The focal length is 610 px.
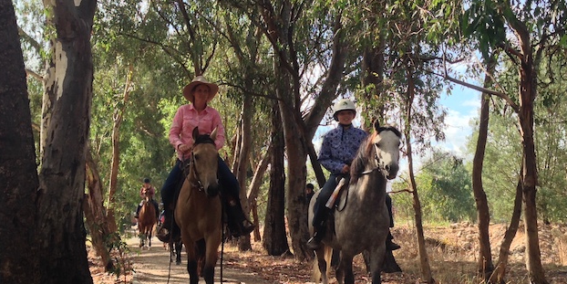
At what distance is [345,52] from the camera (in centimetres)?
1613

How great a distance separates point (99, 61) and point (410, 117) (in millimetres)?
13567

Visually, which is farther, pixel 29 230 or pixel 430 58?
pixel 430 58

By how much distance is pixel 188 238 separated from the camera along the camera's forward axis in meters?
7.96

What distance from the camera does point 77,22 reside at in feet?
28.7

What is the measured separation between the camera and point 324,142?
327 inches

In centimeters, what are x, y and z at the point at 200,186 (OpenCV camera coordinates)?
(-103, 55, 760)

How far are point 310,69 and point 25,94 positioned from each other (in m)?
15.4

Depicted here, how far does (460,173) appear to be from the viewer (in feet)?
247

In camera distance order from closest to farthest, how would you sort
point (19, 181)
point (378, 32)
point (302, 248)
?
1. point (19, 181)
2. point (378, 32)
3. point (302, 248)

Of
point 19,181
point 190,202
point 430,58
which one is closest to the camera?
point 19,181

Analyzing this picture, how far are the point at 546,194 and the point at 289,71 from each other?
1469 cm

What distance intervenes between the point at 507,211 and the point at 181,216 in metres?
31.6

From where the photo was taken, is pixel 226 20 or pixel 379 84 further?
pixel 226 20

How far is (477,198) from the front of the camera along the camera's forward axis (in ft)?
36.7

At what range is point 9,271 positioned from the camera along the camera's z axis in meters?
4.29

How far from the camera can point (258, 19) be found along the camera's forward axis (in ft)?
52.7

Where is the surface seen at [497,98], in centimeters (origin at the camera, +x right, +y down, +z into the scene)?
(427, -87, 1216)

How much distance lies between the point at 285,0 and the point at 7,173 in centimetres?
1235

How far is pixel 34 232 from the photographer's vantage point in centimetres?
453

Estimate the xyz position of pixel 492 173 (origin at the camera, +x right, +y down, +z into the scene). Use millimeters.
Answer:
(11837, 1799, 34576)

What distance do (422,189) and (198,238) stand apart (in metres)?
35.4

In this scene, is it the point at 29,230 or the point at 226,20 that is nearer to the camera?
the point at 29,230
